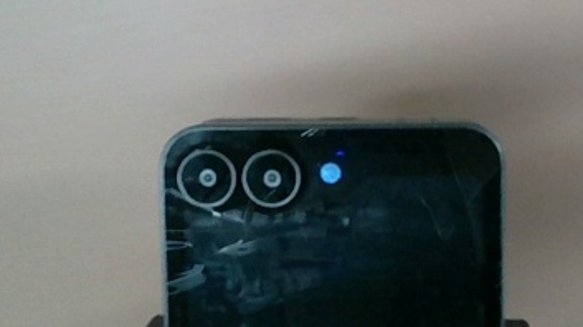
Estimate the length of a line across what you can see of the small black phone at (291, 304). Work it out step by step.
True span ≈ 7.2 cm
Endpoints: (167, 304), (501, 304)
Apparent span = 501 - 167 = 334 px
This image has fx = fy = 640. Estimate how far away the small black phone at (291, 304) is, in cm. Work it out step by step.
Distance = focal length × true span / apparent span = 640 × 7.2 / 334 = 13.8 cm
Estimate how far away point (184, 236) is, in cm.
13.6
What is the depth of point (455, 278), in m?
0.139
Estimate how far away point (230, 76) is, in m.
0.270
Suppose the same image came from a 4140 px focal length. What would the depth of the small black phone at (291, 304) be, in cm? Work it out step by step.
Distance = focal length × true span / apparent span = 4140 × 7.2 / 334 = 89.2 cm
